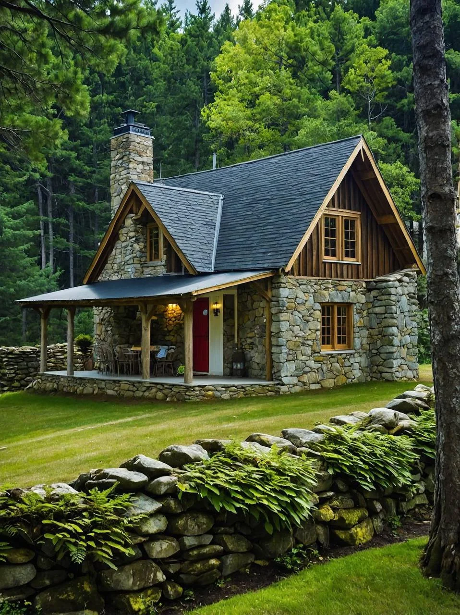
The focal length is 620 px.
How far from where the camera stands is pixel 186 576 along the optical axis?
15.7ft

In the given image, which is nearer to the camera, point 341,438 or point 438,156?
point 438,156

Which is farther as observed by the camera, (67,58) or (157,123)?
(157,123)

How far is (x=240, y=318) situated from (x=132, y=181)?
16.4 ft

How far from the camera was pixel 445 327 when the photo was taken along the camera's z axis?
500 centimetres

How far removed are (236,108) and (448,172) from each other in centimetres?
3031

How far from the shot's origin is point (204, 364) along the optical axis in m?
16.8

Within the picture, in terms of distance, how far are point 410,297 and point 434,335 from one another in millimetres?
12913

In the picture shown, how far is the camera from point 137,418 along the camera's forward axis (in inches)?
469

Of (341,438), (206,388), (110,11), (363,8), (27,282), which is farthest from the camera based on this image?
(363,8)

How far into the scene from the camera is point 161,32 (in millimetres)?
10461

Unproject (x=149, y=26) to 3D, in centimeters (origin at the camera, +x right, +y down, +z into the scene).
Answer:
(-133, -462, 1020)

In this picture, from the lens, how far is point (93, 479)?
4.96 m

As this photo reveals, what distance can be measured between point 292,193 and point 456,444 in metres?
12.8

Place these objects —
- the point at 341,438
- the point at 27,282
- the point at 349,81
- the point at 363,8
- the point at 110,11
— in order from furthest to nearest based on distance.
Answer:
the point at 363,8, the point at 349,81, the point at 27,282, the point at 110,11, the point at 341,438

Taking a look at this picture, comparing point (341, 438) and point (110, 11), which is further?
point (110, 11)

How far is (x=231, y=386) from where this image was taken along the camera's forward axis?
14.2 metres

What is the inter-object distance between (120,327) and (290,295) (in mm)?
5906

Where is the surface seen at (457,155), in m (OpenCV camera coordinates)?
(11.32, -7.56, 30.86)

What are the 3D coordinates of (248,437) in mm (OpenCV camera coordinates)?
(195, 1339, 6367)

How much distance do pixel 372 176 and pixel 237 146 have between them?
20.4 metres

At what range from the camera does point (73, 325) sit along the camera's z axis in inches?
665

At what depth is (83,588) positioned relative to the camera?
4.32 metres
